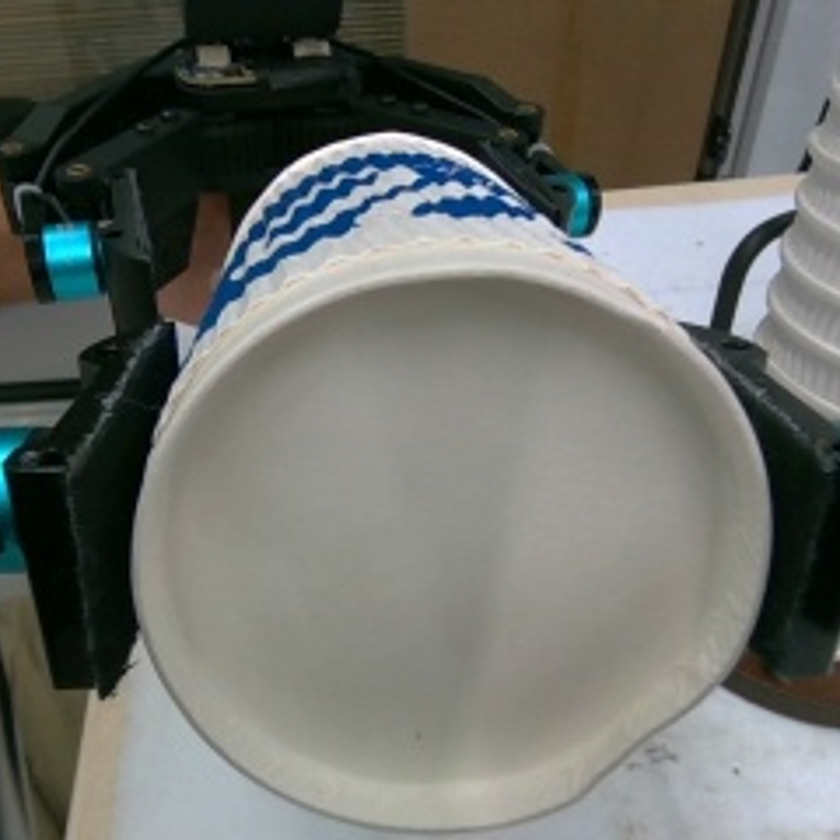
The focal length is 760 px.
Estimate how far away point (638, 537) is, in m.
0.078
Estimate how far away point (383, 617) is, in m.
0.081
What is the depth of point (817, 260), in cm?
19.1
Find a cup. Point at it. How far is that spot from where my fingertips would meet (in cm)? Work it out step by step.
Where the fingertips would meet: pixel (413, 463), depth ≈ 11.2 cm
Cup: pixel (453, 579), depth ≈ 8.0 cm
Forward = object depth - fingertip depth = 8.0 - 11.2 = -3.2 cm
Right of the fingertips ≈ 0.2 cm
Down from the fingertips ≈ 1.0 cm
Total distance = √(forward² + right² + down²) = √((-3.2)² + 0.2² + 1.0²) = 3.4 cm
